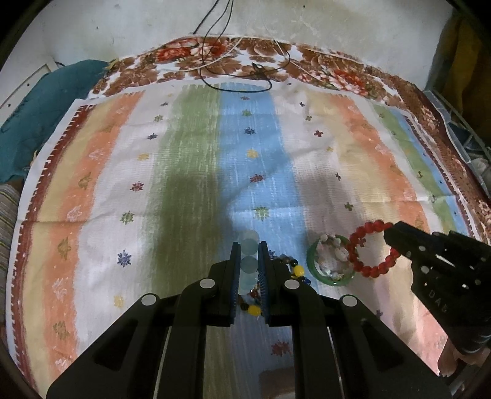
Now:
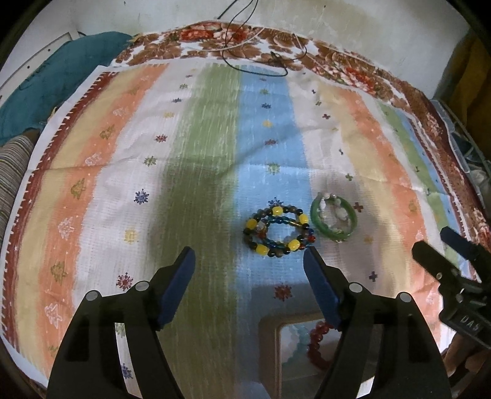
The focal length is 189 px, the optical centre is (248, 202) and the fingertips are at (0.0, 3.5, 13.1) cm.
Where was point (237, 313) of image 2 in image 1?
[234, 373]
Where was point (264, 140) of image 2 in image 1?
[249, 176]
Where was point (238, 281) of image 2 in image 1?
[232, 342]
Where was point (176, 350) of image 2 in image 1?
out of view
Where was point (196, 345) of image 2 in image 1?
out of view
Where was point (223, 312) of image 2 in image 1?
[220, 372]
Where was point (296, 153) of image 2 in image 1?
[286, 188]
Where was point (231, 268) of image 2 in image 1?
[223, 330]
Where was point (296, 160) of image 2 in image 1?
[288, 198]
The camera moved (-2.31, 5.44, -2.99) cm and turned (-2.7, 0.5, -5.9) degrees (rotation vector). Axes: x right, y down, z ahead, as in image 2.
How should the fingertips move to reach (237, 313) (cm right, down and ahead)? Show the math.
In image 1: (234, 373)
Lens distortion: too large to triangulate
Estimated depth: about 18.1 cm
Right of the camera: about -1.3 cm
Down from the camera: about 12.2 cm
Offset = (right, down, depth) - fingertips = (-1.3, 12.2, 18.1) - (0.0, 3.5, 13.1) = (-1.3, 8.7, 5.0) cm
Would closing now pinch that exact spot? no
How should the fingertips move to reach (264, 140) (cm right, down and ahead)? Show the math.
In image 1: (249, 176)
Lens distortion: too large to triangulate
Estimated depth: about 30.9 cm
Right of the camera: about 2.7 cm
Down from the camera: about -10.6 cm
Offset = (right, down, depth) - fingertips = (2.7, -10.6, 30.9) - (0.0, 3.5, 13.1) = (2.7, -14.1, 17.8) cm
Would closing now pinch that exact spot? no
